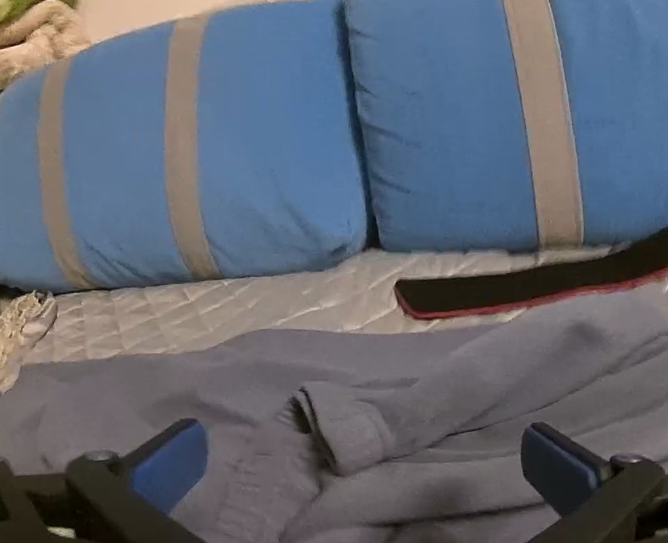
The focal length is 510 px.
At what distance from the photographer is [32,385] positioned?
1.537ft

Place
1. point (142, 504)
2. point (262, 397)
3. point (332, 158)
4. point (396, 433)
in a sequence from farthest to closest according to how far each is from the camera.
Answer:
1. point (332, 158)
2. point (262, 397)
3. point (396, 433)
4. point (142, 504)

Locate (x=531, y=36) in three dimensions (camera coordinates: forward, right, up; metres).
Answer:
(0.419, 0.180, 0.223)

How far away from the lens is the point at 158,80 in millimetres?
558

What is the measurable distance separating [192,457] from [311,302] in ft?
1.166

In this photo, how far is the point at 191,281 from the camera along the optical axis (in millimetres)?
616

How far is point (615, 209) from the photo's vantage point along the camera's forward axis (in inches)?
16.55

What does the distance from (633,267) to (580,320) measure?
0.187 m

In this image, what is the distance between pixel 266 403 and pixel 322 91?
345 millimetres

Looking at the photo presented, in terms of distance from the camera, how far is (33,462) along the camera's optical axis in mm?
346

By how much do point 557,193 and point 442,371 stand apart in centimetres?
28.7

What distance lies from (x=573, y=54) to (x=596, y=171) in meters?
0.111

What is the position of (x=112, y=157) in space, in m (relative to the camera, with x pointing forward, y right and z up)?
(0.578, -0.272, 0.142)

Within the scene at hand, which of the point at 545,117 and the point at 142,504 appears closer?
the point at 142,504

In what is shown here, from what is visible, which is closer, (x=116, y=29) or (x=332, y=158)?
(x=332, y=158)

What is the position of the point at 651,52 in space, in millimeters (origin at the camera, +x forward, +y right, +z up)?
(375, 288, 209)

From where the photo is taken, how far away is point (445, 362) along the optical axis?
0.232 m

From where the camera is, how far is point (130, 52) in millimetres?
572

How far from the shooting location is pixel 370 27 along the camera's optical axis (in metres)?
0.483

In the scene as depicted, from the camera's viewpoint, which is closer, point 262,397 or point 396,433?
point 396,433

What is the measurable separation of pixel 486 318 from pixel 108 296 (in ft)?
1.614

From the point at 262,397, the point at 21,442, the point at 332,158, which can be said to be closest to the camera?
the point at 262,397

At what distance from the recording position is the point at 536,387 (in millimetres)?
239
